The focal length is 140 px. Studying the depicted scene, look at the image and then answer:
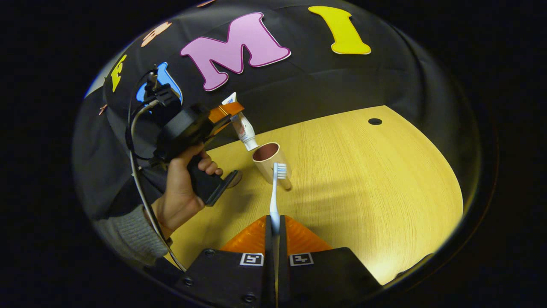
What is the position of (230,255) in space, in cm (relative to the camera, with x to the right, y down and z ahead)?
(-2.7, 6.9, 6.1)

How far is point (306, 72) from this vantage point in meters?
0.384

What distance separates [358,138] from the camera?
14.46 inches

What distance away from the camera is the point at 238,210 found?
1.129 feet

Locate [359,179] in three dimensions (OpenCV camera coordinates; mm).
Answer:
(195, 55, 267)

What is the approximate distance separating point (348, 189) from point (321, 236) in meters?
0.128

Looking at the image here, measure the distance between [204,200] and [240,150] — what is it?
0.477 meters

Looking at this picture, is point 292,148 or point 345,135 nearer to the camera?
point 345,135

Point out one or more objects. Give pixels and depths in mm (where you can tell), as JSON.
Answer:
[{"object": "light wooden table", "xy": [363, 179], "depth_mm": 260}, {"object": "tan plastic cup", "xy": [269, 160], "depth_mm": 310}, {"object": "white-and-blue toothbrush", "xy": [275, 192]}]

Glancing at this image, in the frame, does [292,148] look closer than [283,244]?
No

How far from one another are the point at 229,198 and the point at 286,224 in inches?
12.71

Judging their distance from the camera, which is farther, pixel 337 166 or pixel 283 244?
pixel 337 166

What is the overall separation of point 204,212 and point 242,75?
1.825 ft

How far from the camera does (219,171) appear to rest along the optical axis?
0.675ft

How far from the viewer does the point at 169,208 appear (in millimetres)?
127

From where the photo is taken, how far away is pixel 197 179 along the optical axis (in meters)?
0.175

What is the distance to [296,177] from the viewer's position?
14.15 inches

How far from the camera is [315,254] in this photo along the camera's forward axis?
0.204 ft
